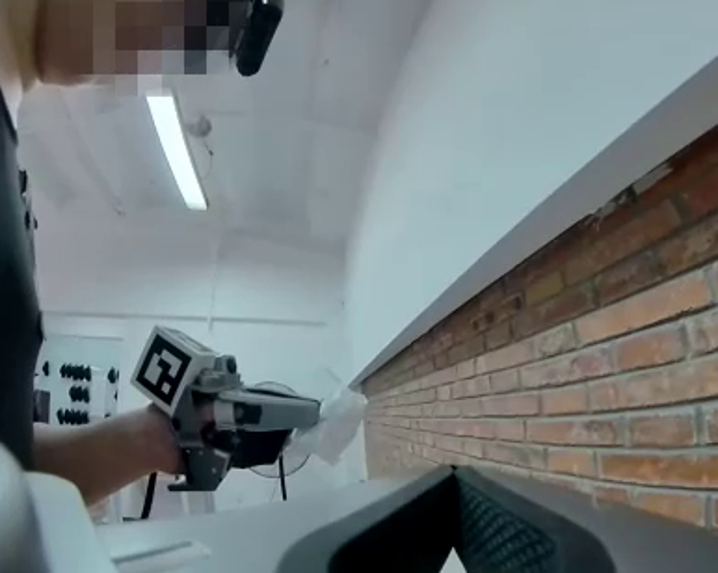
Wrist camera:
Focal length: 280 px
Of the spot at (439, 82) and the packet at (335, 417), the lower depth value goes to the packet at (335, 417).
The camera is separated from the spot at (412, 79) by 1.279 meters.
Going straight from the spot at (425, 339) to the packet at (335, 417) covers 0.916 meters.
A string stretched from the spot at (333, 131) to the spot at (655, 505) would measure 2.611 meters.
